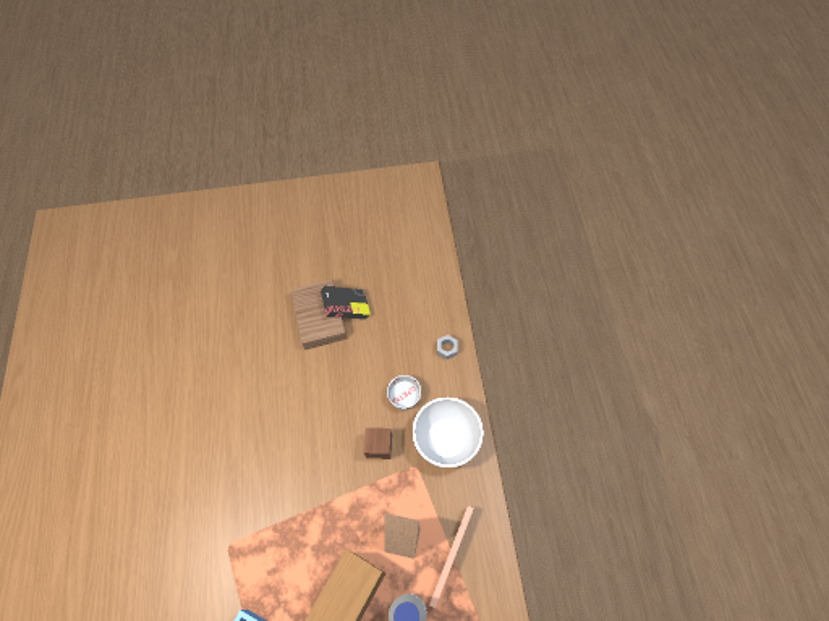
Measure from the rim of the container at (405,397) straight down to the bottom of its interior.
17 mm
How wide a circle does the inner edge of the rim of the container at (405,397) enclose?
49 mm
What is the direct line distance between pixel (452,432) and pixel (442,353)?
123 mm
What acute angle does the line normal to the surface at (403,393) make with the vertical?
0°
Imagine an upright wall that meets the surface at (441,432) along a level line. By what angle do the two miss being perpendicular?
1°
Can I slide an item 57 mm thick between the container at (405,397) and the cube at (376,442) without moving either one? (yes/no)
no
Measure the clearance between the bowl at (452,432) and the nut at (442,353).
77 mm
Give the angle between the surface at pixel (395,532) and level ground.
71°
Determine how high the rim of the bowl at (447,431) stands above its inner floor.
40 mm
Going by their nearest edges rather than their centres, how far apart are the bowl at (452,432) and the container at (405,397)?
19 mm
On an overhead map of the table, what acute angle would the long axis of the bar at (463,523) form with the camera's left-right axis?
66°
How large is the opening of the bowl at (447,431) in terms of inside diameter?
94 mm
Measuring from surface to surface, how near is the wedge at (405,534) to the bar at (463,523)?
41 mm
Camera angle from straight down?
26°
